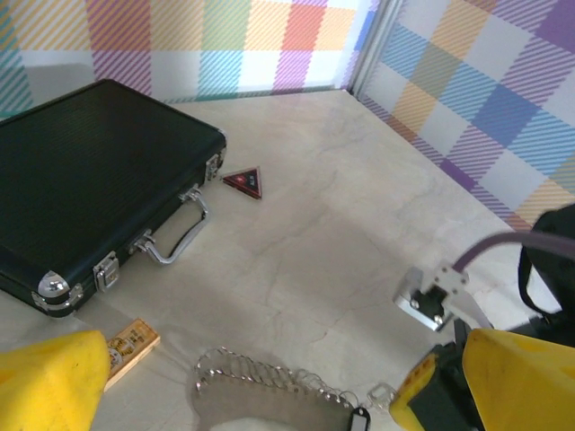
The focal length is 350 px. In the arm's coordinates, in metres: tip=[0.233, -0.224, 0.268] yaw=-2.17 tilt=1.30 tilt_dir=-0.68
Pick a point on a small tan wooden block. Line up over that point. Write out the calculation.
Small tan wooden block: pixel (130, 345)
Where the gripper would land: below the picture
Error right in the picture ~ -0.075 m
Error up in the picture ~ 0.108 m
Picture right, in the arm's axes = (cos(yaw), sin(yaw)) = (cos(-2.17), sin(-2.17)) = (-0.564, -0.826)
Picture up, in the arm's axes = (-sin(yaw), cos(yaw)) = (0.826, -0.564)
Move = error right * picture right + error up * picture up = -0.075 * (-0.564, -0.826) + 0.108 * (0.826, -0.564) = (0.132, 0.001) m
Target = tip + move = (0.233, -0.224) + (0.132, 0.001) = (0.365, -0.223) m
Length of the move = sqrt(0.132**2 + 0.001**2) = 0.132 m
Lined up before the move (within 0.02 m)? 0.132 >= 0.02, so no
